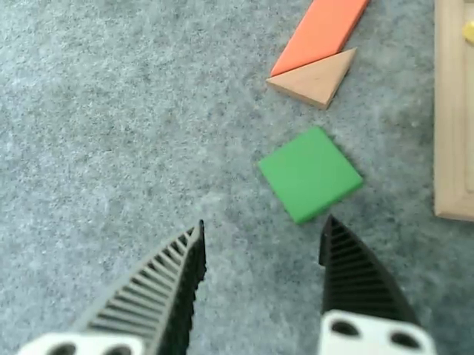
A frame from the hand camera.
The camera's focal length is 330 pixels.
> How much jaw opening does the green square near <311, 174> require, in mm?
My estimate is 35 mm.
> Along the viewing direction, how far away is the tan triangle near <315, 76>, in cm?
It's roughly 16.1 cm from the lens.
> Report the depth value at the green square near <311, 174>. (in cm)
Somewhere near 14.9 cm.
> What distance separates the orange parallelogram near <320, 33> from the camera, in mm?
The depth is 163 mm.
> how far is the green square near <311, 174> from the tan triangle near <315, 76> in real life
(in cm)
Somewhere around 4.9 cm.
